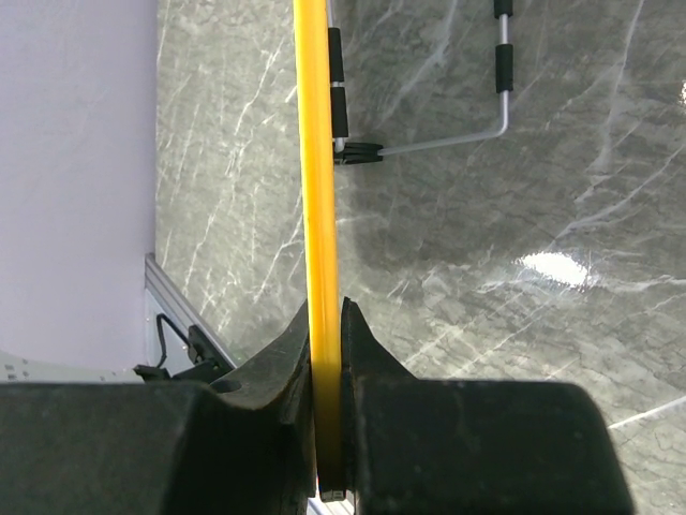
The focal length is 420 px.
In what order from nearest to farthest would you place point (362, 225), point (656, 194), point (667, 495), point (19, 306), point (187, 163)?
point (656, 194), point (667, 495), point (362, 225), point (187, 163), point (19, 306)

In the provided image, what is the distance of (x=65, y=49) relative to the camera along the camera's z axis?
544mm

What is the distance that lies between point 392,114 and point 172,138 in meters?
0.413

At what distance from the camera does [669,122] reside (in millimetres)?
206

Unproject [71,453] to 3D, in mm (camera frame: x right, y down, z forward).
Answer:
(-21, 15, 31)

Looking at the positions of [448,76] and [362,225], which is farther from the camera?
[362,225]

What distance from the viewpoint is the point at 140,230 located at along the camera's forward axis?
2.428ft

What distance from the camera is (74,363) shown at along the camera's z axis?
0.784 meters

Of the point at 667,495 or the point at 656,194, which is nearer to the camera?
the point at 656,194

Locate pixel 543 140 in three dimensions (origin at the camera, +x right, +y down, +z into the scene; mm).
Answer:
(115, -69, 249)

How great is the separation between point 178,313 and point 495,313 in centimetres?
57.4

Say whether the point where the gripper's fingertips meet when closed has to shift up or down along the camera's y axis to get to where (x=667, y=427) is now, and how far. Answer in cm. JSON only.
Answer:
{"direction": "down", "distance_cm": 7.7}

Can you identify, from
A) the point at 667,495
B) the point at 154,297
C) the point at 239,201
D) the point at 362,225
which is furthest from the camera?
the point at 154,297

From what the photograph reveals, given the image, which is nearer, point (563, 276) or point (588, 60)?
point (588, 60)

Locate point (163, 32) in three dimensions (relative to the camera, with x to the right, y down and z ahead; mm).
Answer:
(-256, -302, 566)

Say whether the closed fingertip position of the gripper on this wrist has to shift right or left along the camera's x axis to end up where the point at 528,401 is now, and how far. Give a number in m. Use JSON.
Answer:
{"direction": "right", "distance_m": 0.019}

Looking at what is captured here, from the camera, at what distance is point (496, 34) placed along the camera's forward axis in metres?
0.257

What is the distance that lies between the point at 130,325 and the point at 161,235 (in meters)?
0.241

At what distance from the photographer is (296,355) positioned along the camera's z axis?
0.307 feet

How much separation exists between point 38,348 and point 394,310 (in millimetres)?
692

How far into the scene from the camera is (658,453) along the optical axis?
238 mm

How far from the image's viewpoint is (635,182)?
0.221 m

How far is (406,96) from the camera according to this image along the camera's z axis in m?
0.312

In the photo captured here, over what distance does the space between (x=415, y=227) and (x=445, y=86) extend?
10.4 centimetres

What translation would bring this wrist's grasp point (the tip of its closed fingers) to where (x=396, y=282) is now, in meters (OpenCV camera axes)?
(0.042, 0.004, 0.206)

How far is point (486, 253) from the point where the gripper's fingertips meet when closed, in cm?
17.4

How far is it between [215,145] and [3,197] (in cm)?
32.7
